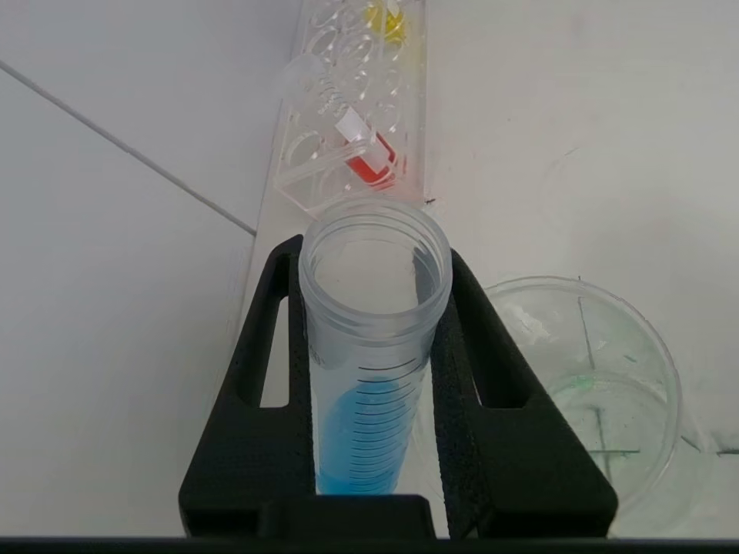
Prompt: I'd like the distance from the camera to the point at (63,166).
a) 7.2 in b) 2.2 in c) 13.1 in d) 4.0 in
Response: c

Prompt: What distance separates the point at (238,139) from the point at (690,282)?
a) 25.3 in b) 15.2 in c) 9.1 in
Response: b

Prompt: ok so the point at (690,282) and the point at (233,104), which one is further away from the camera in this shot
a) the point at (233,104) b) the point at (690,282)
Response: a

